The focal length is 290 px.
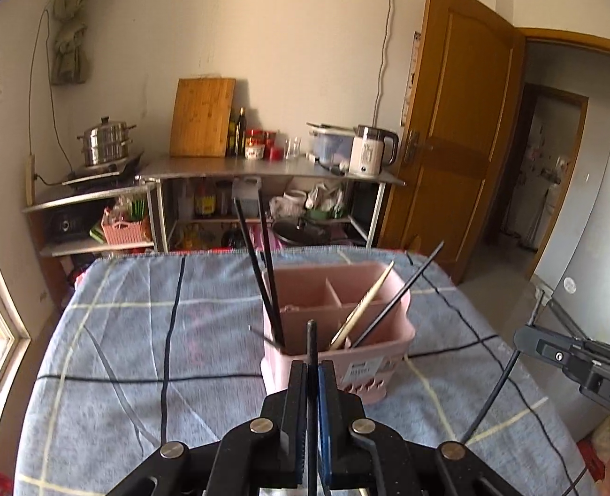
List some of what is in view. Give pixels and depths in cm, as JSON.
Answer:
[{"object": "holder", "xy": [365, 337], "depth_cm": 24.8}]

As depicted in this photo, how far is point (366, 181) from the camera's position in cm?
125.9

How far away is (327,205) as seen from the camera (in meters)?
1.643

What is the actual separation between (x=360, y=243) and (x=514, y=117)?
4.414 ft

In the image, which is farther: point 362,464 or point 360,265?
point 360,265

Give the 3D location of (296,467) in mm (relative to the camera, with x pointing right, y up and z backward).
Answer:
(-3, -58, -61)

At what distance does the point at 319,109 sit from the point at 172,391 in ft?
5.166

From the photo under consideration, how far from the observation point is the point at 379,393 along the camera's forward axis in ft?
1.033

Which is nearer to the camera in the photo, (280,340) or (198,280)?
(280,340)

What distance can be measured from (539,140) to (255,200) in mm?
3448

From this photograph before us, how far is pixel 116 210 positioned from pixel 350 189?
1263 millimetres

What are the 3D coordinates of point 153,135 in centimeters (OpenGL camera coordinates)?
(-82.9, 64.9, -135.7)

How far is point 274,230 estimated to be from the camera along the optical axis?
140.9cm

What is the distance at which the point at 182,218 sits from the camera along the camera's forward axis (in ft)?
4.798

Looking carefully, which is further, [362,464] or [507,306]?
[507,306]

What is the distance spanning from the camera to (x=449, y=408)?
0.297 m

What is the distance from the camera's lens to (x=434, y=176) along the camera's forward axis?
1462 millimetres

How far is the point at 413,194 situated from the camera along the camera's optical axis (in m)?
1.493
